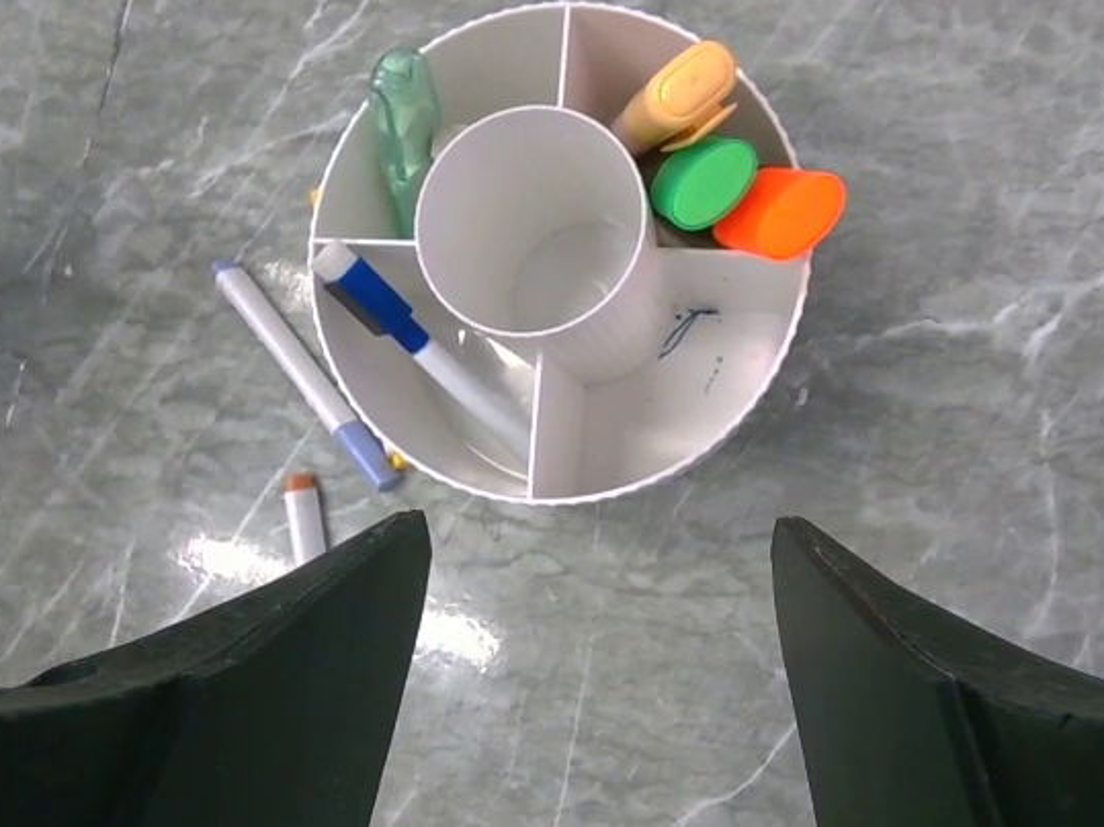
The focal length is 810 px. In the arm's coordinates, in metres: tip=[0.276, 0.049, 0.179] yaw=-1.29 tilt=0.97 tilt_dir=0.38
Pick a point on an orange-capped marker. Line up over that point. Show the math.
Orange-capped marker: pixel (793, 207)
Spot straight below the gripper: (679, 516)
Error right in the image ≈ 0.039 m
Error up in the image ≈ 0.078 m
Image right, in the arm's axes = (cos(yaw), sin(yaw)) = (cos(-1.29), sin(-1.29)) = (0.277, -0.961)
Image up, in the arm's axes = (-sin(yaw), cos(yaw)) = (0.961, 0.277)
Move = error right · image right + error up · image up = 0.039 · (0.277, -0.961) + 0.078 · (0.961, 0.277) = (0.086, -0.016) m
New position = tip + move = (0.276, 0.049) + (0.086, -0.016) = (0.362, 0.033) m
Length of the move = √(0.086² + (-0.016)²) = 0.087 m
Lined up before moving (within 0.02 m)? 0.087 ≥ 0.02, so no
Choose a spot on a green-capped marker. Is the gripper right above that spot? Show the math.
Green-capped marker: pixel (701, 183)
Spot straight below the gripper: (679, 516)
Error right in the image ≈ 0.017 m
Error up in the image ≈ 0.085 m
Image right, in the arm's axes = (cos(yaw), sin(yaw)) = (cos(-1.29), sin(-1.29)) = (0.277, -0.961)
Image up, in the arm's axes = (-sin(yaw), cos(yaw)) = (0.961, 0.277)
Move = error right · image right + error up · image up = 0.017 · (0.277, -0.961) + 0.085 · (0.961, 0.277) = (0.086, 0.007) m
New position = tip + move = (0.276, 0.049) + (0.086, 0.007) = (0.362, 0.056) m
Length of the move = √(0.086² + 0.007²) = 0.086 m
Lined up (within 0.02 m)? 0.086 ≥ 0.02, so no
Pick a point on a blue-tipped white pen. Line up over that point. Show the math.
Blue-tipped white pen: pixel (236, 285)
Spot straight below the gripper: (679, 516)
Error right in the image ≈ -0.185 m
Error up in the image ≈ 0.097 m
Image right, in the arm's axes = (cos(yaw), sin(yaw)) = (cos(-1.29), sin(-1.29)) = (0.277, -0.961)
Image up, in the arm's axes = (-sin(yaw), cos(yaw)) = (0.961, 0.277)
Move = error right · image right + error up · image up = -0.185 · (0.277, -0.961) + 0.097 · (0.961, 0.277) = (0.042, 0.205) m
New position = tip + move = (0.276, 0.049) + (0.042, 0.205) = (0.318, 0.254) m
Length of the move = √(0.042² + 0.205²) = 0.209 m
Lined up before moving (within 0.02 m)? 0.209 ≥ 0.02, so no
